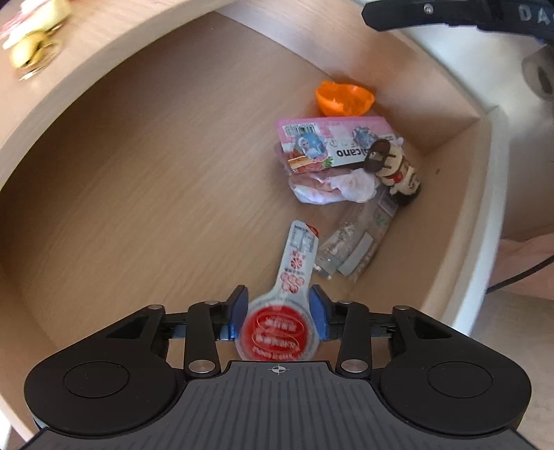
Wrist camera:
Seen from the camera, the orange half shell at (344,98) lies at a depth of 20.3 cm.
The estimated distance from the orange half shell at (344,98) to the round red seal at (298,263) is 14.9 cm.
In camera coordinates, the pink printed packet at (325,145) has a depth of 18.1 cm.
The distance from the camera to the small figurine at (398,169) is 18.3 cm.
Seen from the camera, the spot at (351,52) lies at a depth of 19.3 cm.
Looking at the spot at (181,318) and the round red seal at (298,263), the camera sits closer to the spot at (181,318).
The distance from the camera to the open wooden drawer at (138,173) is 18.6 cm.
In camera coordinates, the spot at (256,208) has a depth of 20.1 cm.
